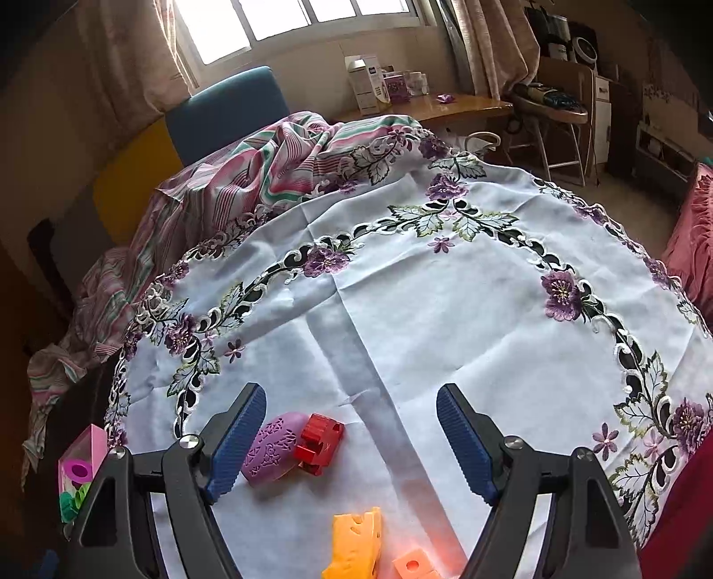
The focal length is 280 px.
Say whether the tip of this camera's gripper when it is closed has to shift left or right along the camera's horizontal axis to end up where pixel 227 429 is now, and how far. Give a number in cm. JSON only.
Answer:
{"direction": "left", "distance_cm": 4.2}

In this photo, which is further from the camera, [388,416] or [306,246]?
[306,246]

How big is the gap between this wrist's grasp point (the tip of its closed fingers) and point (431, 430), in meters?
0.094

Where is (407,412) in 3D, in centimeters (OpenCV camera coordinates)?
(4.4, 7.8, 19.7)

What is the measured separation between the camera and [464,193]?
347 millimetres

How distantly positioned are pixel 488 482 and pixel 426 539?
0.124 meters

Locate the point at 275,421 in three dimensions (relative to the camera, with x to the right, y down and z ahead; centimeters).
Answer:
(-6.0, 8.8, 20.0)

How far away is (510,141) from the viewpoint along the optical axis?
1.001 meters

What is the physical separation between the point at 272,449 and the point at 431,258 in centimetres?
24.6

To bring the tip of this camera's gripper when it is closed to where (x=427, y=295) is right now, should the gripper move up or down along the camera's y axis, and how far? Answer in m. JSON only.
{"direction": "up", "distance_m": 0.052}

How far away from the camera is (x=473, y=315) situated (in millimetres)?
233

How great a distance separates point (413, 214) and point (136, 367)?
0.476 meters

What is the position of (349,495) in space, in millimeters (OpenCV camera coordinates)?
(-1, 135, 168)

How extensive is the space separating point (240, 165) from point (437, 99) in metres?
0.745

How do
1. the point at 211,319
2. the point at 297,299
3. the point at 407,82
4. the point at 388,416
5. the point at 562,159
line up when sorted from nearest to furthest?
the point at 388,416 < the point at 297,299 < the point at 211,319 < the point at 407,82 < the point at 562,159

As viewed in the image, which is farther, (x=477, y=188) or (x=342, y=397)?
(x=477, y=188)

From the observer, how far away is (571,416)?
0.484 feet

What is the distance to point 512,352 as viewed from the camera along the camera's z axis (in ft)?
0.654

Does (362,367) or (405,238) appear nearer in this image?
(362,367)

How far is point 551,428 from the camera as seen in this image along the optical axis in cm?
14.9

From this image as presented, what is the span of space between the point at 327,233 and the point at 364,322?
15.8cm

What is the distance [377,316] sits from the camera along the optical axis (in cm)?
26.3

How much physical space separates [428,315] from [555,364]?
0.417ft

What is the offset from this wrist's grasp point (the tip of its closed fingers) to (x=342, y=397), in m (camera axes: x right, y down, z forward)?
(-0.008, 0.036, 0.094)

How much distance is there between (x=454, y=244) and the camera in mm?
295

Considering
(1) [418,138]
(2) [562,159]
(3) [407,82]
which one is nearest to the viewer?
(1) [418,138]

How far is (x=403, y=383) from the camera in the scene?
0.213 metres
